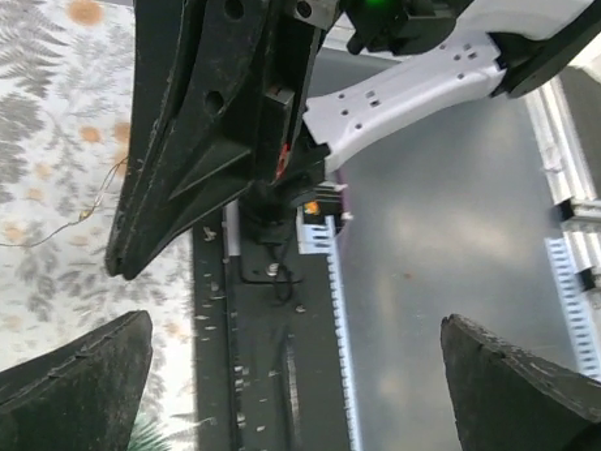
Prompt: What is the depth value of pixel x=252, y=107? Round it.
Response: 8in

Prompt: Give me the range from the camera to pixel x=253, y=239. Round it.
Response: 23in

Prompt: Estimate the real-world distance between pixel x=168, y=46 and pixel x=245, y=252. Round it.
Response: 15in

